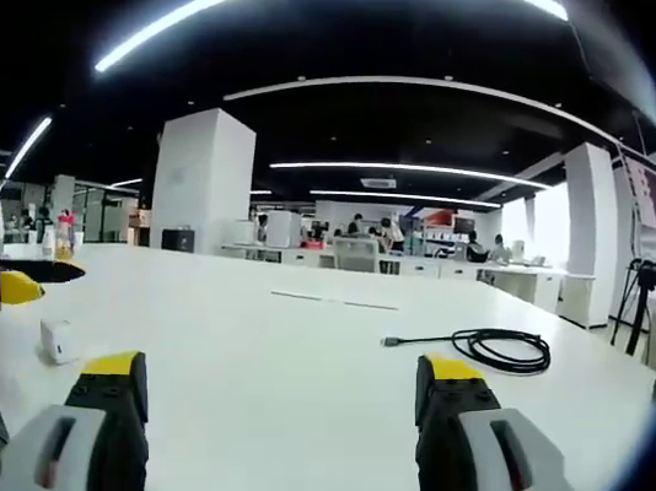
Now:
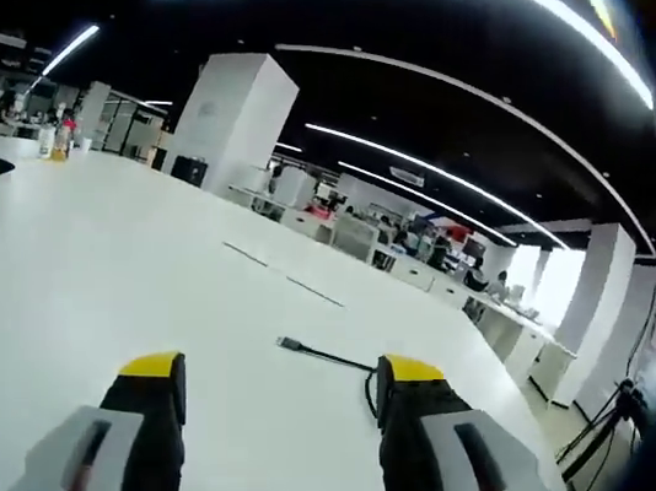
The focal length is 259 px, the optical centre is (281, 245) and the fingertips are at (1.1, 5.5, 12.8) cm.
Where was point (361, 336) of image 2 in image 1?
[428, 322]
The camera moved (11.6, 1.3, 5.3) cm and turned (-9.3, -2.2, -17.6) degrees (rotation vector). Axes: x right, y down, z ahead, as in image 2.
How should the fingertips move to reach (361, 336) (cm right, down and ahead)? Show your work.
Match in image 1: (428, 322)
Lens distortion: too large to triangulate
Estimated depth ≈ 35.8 cm
Right of the camera ≈ 12.0 cm
Down from the camera ≈ 13.7 cm
From the fingertips = (right, down, depth) - fingertips = (12.0, 13.7, 35.8) - (1.1, 5.5, 12.8) = (10.9, 8.2, 23.0) cm
Between the fingers? no
